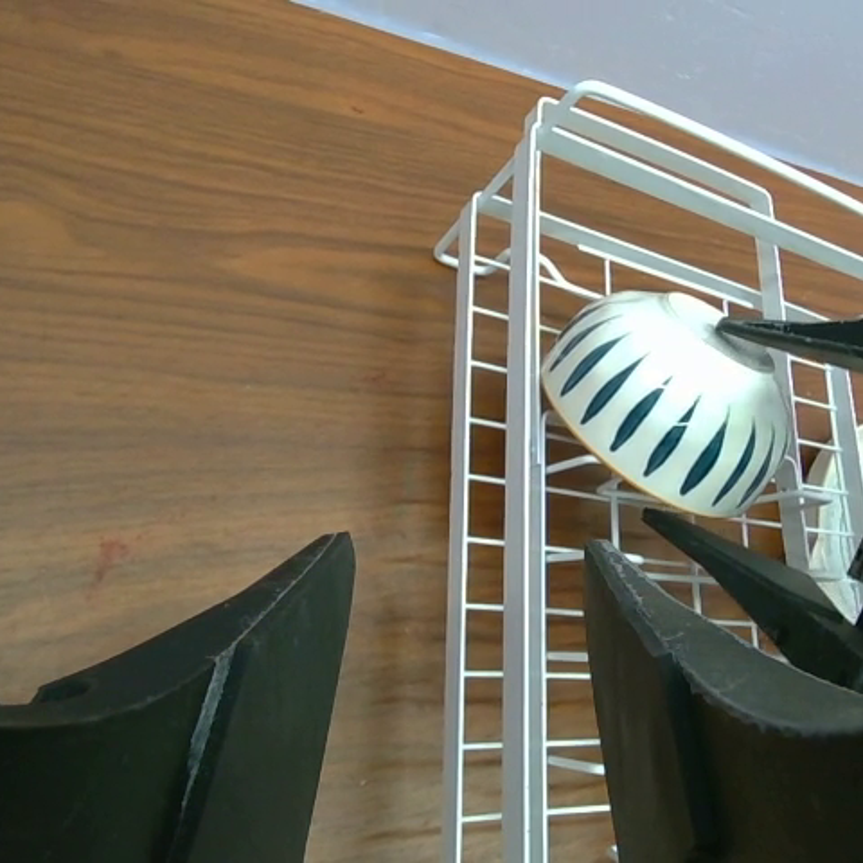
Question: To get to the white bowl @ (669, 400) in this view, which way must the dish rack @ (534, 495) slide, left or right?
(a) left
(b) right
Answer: (b)

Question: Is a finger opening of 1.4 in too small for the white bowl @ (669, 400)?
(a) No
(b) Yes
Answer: (b)

